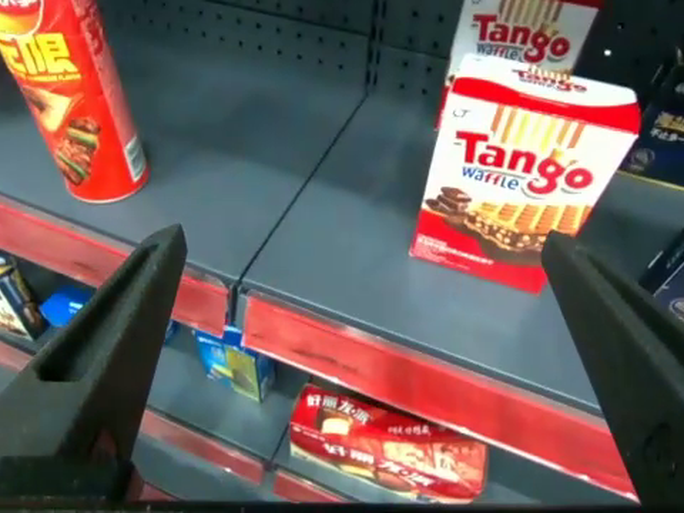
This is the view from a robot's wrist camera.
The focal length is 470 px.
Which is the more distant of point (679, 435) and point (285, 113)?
point (285, 113)
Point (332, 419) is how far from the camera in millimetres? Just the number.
590
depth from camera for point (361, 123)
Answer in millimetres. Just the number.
473
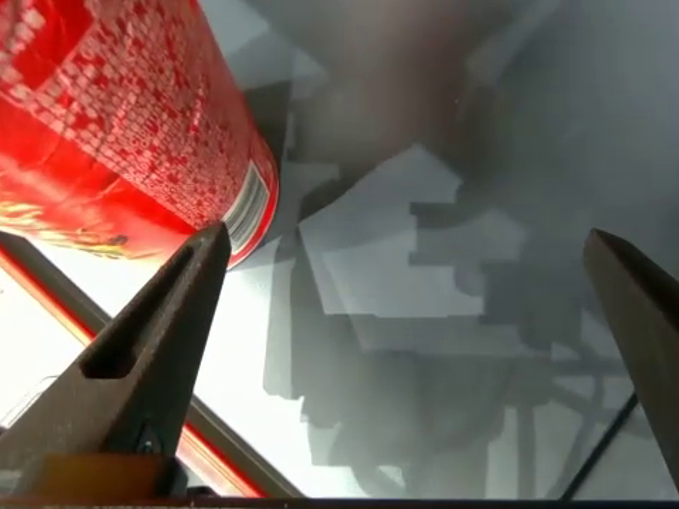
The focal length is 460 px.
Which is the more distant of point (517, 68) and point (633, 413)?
point (517, 68)
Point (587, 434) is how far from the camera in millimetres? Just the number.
174
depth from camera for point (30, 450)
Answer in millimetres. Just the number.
71
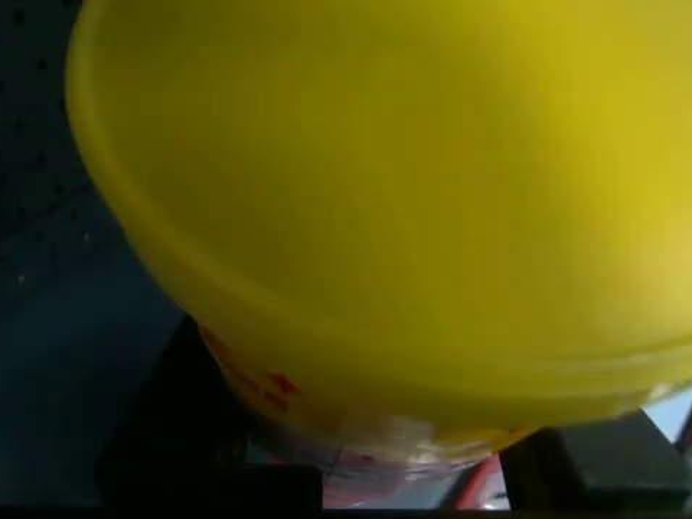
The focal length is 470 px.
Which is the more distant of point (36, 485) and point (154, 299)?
point (154, 299)
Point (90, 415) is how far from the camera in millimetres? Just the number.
278
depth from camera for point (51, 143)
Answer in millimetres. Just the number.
269
